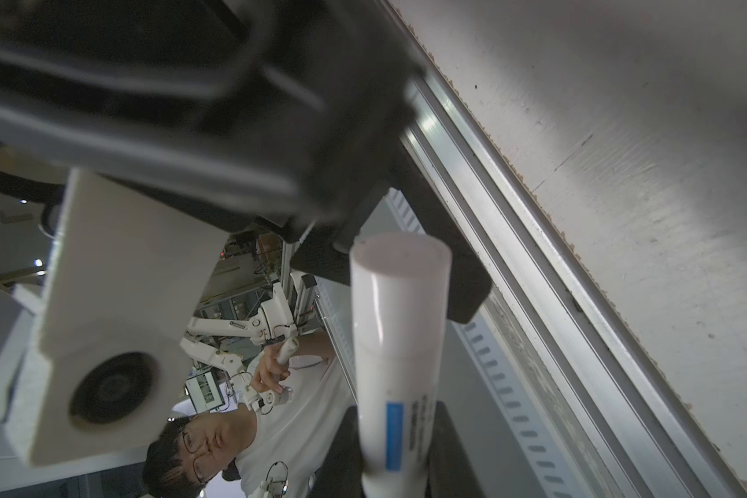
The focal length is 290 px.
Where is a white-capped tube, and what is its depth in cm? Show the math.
Position in the image: (401, 427)
Edges: (355, 364), (439, 364)
Apparent span = 439 - 355 = 84 px
True span: about 1.8 cm
Depth = focal length * true span / apparent span = 290 * 1.8 / 84 = 6.2 cm
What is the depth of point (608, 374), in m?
0.174
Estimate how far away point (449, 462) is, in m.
0.066
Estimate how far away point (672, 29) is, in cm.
12.0
